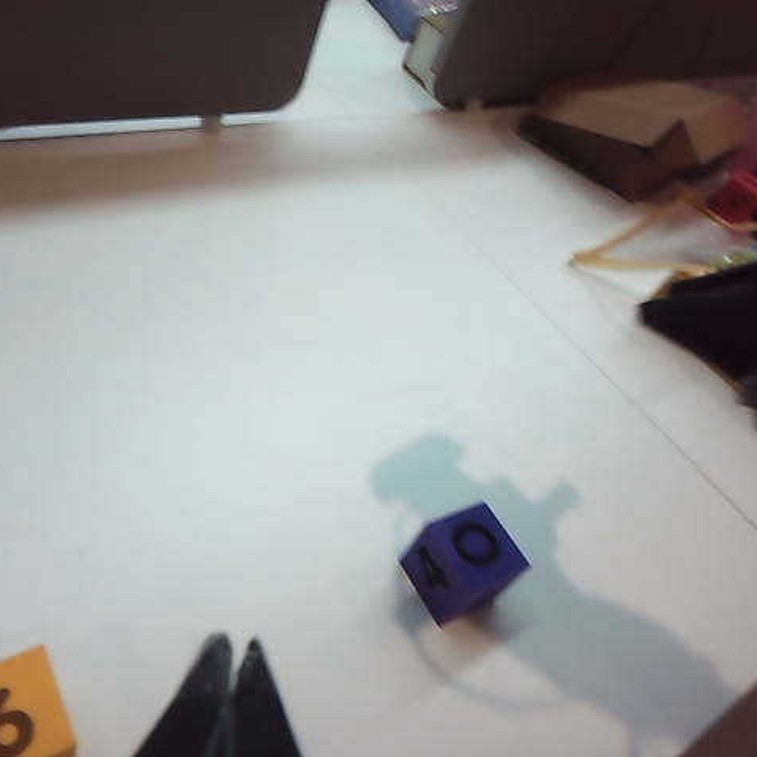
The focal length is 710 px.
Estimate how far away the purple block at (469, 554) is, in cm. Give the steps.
Physical span ≈ 7.1 cm
Edge pixels: (416, 593), (505, 530)
Span in pixels = √((505 − 416)² + (593 − 530)²) = 109 px
Depth = focal length × physical span / span in pixels = 710 × 7.1 / 109 = 46.2 cm
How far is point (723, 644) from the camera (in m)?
0.517
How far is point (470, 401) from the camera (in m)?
0.616
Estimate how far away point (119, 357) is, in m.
0.544
